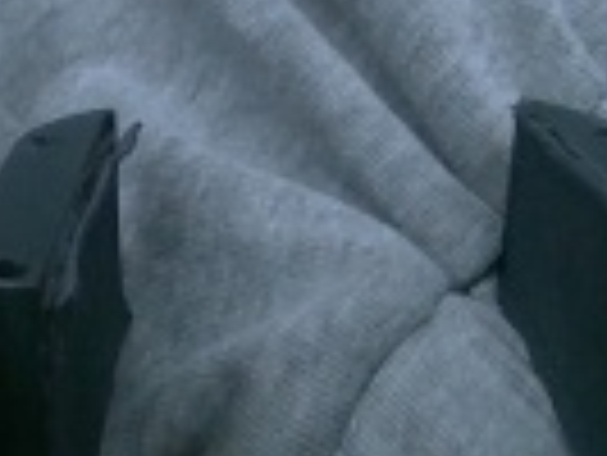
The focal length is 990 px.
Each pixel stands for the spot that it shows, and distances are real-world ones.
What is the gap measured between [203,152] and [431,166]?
23 mm

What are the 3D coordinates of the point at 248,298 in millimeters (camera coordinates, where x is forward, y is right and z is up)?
(93, -5, -6)

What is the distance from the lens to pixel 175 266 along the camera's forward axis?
96 millimetres

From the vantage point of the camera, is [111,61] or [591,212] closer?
[591,212]

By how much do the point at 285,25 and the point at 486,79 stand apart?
22mm

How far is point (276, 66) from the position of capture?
10.5cm

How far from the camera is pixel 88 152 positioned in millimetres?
89

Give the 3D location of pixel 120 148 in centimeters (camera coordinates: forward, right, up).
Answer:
(9.9, -1.9, 0.8)

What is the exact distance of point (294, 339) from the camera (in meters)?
0.090

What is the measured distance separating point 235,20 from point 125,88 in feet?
0.047

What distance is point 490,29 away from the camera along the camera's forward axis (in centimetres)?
10.7

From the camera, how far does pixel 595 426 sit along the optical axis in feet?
0.274

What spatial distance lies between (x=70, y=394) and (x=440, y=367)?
0.034 meters

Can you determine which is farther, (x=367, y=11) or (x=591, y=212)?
(x=367, y=11)

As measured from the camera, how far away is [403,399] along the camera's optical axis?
0.295ft

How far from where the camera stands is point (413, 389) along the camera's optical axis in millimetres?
90

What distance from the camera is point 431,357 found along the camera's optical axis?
0.092 meters

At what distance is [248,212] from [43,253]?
2.6 cm

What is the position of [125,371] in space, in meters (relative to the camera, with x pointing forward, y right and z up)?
(0.094, -0.017, -0.013)

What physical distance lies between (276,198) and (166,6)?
3.1 cm
